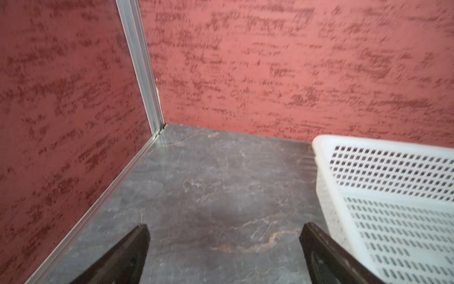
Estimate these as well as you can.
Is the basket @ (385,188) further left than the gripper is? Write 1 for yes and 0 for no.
0

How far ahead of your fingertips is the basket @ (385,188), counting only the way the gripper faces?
175mm

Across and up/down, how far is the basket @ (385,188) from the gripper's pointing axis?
right: 312mm / down: 129mm

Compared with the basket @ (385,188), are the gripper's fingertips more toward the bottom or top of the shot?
bottom

